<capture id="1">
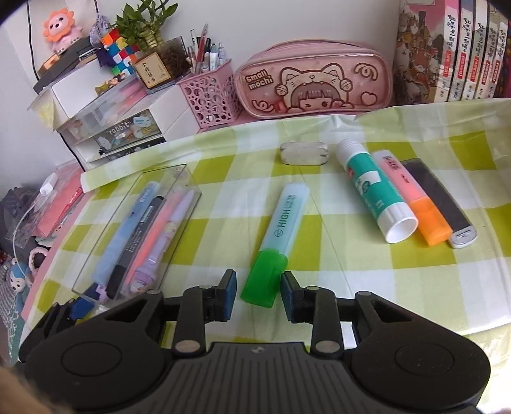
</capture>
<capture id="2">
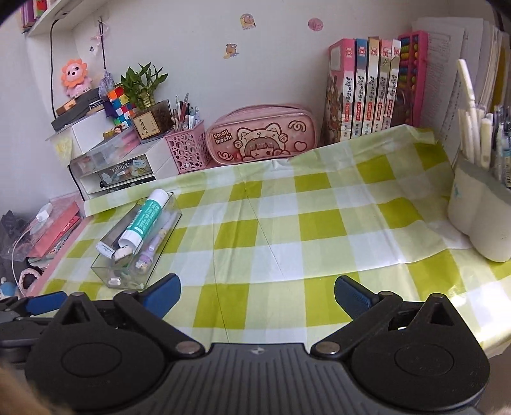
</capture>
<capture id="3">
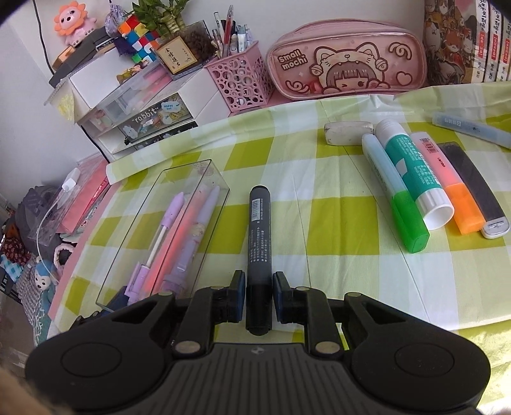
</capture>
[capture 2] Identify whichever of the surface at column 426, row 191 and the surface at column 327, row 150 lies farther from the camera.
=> surface at column 327, row 150
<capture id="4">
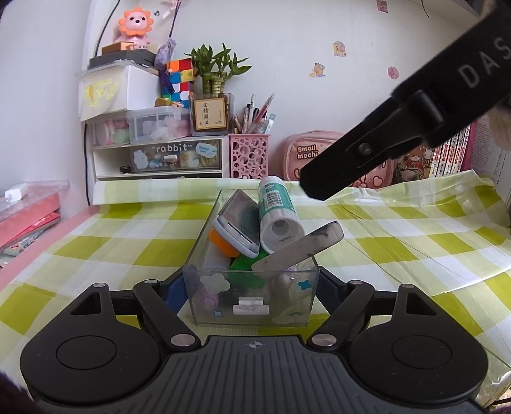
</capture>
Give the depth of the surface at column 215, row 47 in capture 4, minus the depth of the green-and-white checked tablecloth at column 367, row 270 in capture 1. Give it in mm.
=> 239
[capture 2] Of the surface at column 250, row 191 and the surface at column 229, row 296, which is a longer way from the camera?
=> surface at column 250, row 191
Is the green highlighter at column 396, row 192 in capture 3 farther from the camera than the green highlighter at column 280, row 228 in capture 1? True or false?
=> False.
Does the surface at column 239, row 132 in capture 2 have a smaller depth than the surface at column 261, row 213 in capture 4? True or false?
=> False.
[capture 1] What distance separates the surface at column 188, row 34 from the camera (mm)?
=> 306
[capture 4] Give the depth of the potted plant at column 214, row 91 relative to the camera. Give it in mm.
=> 391
